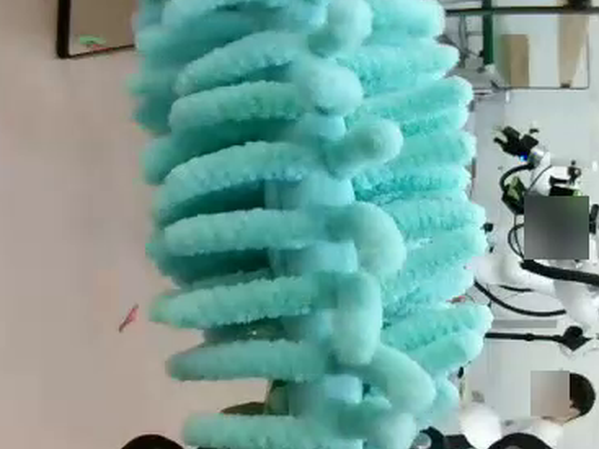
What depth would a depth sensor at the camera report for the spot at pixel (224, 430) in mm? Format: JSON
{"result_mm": 95}

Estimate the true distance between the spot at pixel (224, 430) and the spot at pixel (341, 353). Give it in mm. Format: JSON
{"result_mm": 25}

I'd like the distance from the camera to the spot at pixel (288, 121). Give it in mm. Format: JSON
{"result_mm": 97}

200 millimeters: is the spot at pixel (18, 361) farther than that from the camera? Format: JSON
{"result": true}

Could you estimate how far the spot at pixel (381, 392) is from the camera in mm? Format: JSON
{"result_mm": 91}

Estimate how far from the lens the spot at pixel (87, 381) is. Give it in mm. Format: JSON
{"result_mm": 439}

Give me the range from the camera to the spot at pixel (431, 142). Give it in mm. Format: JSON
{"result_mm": 104}

